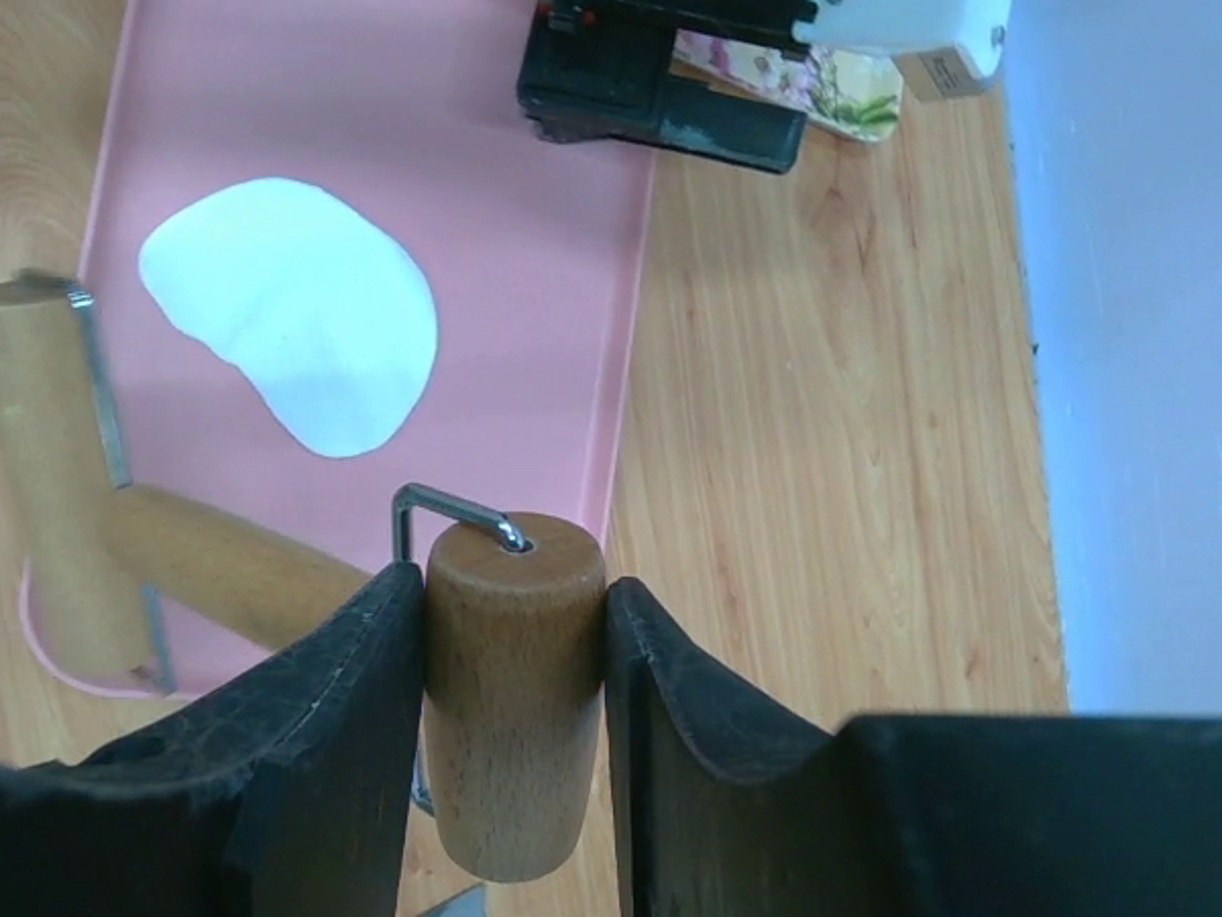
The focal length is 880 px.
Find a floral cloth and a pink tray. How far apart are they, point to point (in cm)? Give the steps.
Floral cloth: pixel (842, 86), depth ≈ 47.0 cm
Pink tray: pixel (351, 96), depth ≈ 34.8 cm
Offset in the image plane ≈ 24.5 cm
Depth offset = 47.0 - 34.8 = 12.2 cm
Total distance = sqrt(offset in the image plane^2 + depth offset^2) = sqrt(24.5^2 + 12.2^2) = 27.4 cm
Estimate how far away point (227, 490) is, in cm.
32.6
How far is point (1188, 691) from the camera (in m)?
0.519
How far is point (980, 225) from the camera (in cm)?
52.8
